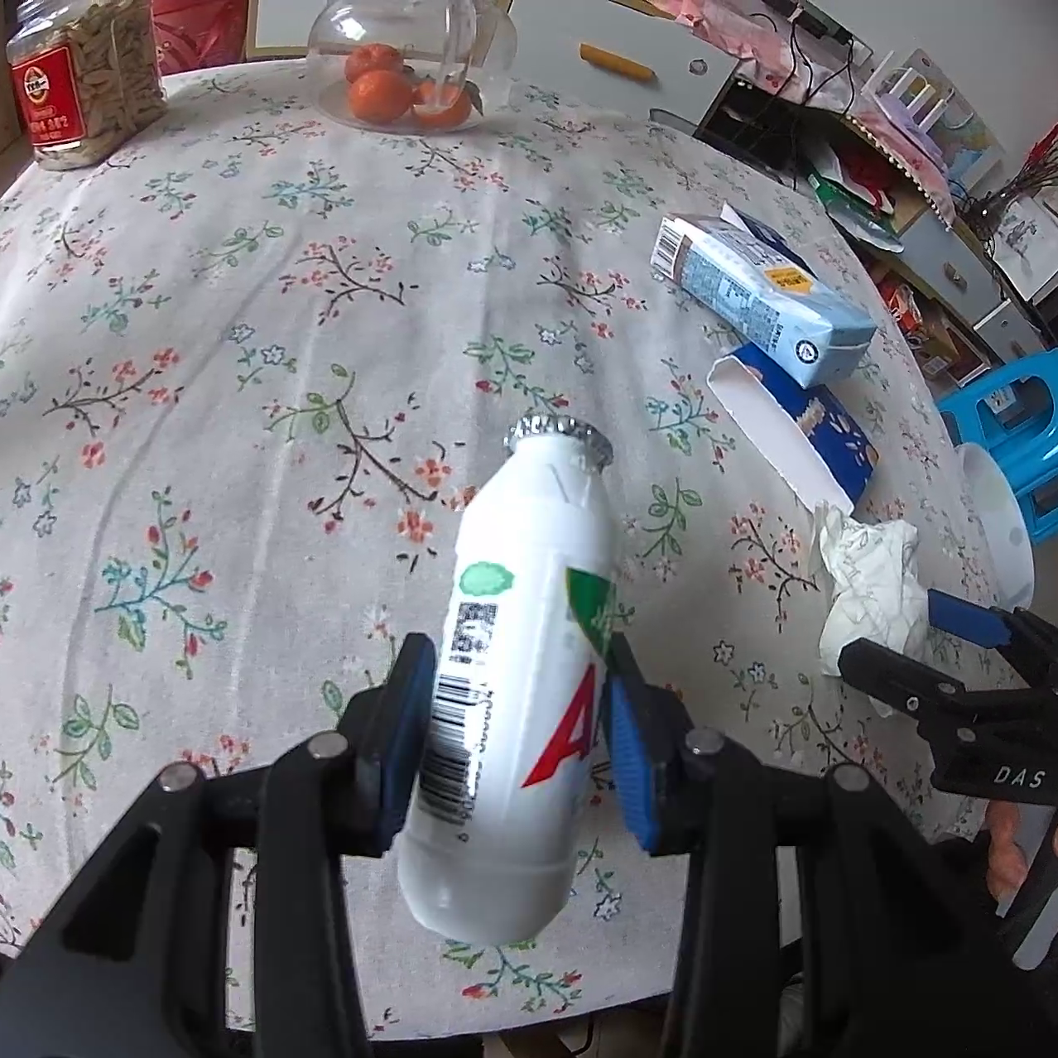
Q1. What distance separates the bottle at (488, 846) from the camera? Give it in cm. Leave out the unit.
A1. 7.7

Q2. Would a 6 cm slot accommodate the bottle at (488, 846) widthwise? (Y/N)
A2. Y

